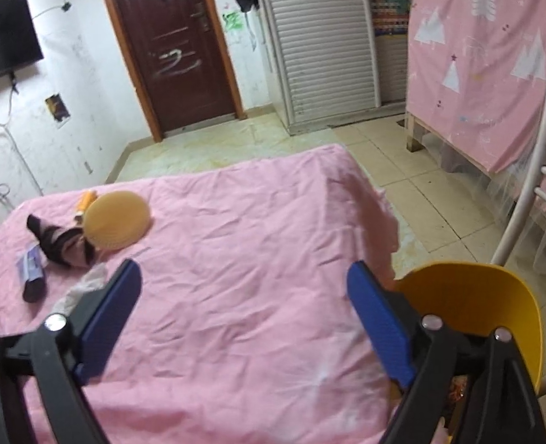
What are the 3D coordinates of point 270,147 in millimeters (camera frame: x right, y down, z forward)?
(-17, -530, 1984)

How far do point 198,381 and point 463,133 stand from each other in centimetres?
141.1

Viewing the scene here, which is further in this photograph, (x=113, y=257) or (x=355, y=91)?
(x=355, y=91)

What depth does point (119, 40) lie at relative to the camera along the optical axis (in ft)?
5.876

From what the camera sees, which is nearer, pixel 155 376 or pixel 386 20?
pixel 155 376

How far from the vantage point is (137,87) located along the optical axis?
6.915 feet

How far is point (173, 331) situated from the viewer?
18.4cm

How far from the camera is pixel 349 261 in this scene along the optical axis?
19.9cm

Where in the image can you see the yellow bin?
[483,307]

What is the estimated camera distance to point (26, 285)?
0.202m

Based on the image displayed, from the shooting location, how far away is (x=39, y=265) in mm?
241

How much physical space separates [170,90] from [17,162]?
5.260ft

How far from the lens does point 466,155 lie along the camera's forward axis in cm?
109.6

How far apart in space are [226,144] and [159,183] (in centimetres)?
192.0

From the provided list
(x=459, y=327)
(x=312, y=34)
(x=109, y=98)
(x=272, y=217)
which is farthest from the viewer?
(x=109, y=98)

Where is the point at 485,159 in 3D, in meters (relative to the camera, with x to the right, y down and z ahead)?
(0.957, -0.242, 0.979)

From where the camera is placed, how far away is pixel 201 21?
1.891 metres

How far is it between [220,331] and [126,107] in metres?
2.660
